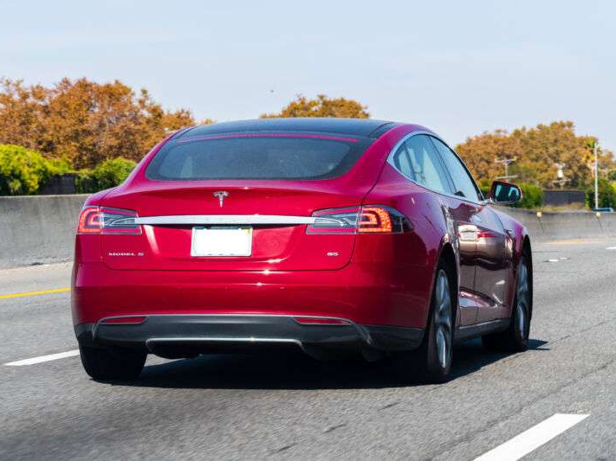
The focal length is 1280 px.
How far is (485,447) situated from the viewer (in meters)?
5.42

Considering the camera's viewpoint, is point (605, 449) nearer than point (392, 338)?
Yes

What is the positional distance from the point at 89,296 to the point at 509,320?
11.2 ft

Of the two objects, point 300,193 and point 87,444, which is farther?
point 300,193

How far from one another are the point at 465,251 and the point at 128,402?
7.83 feet

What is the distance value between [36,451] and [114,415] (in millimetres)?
953

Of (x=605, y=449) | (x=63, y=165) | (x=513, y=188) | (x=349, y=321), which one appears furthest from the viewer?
(x=63, y=165)

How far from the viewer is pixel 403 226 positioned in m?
6.73

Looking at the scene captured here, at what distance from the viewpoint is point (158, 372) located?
798 cm

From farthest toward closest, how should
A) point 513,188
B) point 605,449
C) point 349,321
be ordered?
1. point 513,188
2. point 349,321
3. point 605,449

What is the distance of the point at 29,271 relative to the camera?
712 inches

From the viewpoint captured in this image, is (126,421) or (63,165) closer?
(126,421)

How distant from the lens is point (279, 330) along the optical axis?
6.50m

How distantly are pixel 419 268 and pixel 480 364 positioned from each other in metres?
1.84

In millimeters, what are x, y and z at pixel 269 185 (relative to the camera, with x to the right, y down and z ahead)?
(-202, -233, 6620)

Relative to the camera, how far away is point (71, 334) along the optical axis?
10146 millimetres

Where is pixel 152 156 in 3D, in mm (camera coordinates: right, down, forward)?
(-890, -423, 7343)

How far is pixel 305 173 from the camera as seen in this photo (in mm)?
6856

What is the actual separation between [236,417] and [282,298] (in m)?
0.66

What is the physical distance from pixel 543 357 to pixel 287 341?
2846 millimetres

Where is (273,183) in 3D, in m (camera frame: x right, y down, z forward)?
(-0.18, -0.24, 6.65)

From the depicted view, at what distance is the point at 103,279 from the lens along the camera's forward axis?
22.2 ft

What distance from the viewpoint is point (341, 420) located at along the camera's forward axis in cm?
608
